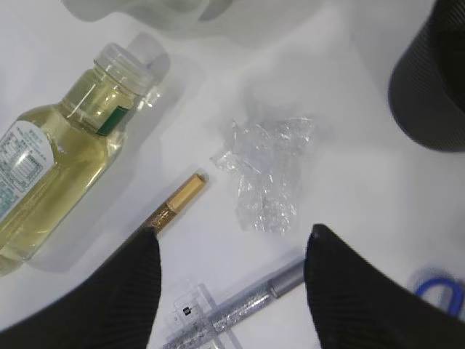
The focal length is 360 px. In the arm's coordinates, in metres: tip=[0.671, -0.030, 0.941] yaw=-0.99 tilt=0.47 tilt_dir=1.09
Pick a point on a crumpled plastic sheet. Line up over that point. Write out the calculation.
Crumpled plastic sheet: pixel (267, 178)
Spot straight below the gripper: (274, 190)
Gap right in the picture ~ -0.005 m
Gap up in the picture ~ 0.008 m
Picture right, in the arm's axes = (cos(yaw), sin(yaw)) = (cos(-0.99), sin(-0.99)) = (0.549, -0.836)
Picture up, in the arm's axes = (-sin(yaw), cos(yaw)) = (0.836, 0.549)
Move = gap right * picture right + gap up * picture up = -0.005 * (0.549, -0.836) + 0.008 * (0.836, 0.549) = (0.004, 0.009) m
New position = tip + move = (0.671, -0.030) + (0.004, 0.009) = (0.675, -0.021) m
Distance to move = sqrt(0.004**2 + 0.009**2) = 0.010 m
Already lined up (within 0.02 m)? 0.010 < 0.02, so yes
